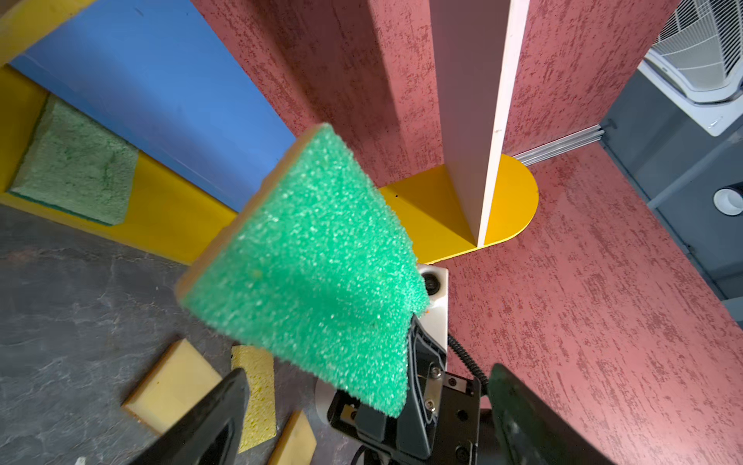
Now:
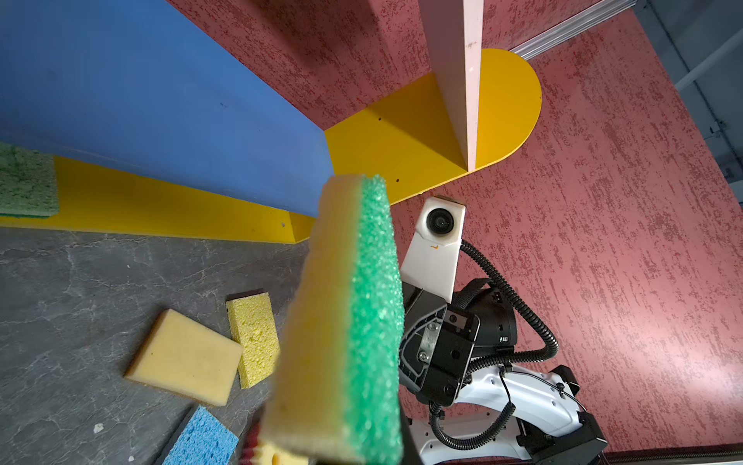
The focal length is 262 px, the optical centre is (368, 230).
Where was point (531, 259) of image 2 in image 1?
[535, 349]
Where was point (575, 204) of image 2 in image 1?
[573, 296]
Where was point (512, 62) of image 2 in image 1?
[515, 164]
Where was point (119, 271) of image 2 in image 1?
[148, 291]
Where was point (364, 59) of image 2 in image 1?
[384, 150]
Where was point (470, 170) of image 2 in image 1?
[479, 246]
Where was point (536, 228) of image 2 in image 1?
[538, 316]
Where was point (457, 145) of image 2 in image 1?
[467, 225]
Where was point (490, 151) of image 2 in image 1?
[496, 231]
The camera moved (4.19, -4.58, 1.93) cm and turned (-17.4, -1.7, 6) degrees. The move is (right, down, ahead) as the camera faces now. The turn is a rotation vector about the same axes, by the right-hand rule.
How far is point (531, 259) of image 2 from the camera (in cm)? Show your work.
Match in image 1: (535, 349)
Lens distortion: small, but non-square pixels can throw off triangulation
Depth ≈ 73.2 cm
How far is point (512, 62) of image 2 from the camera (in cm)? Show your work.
Match in image 1: (515, 164)
Lens distortion: small, but non-square pixels can throw off triangulation
Depth ≈ 44.7 cm
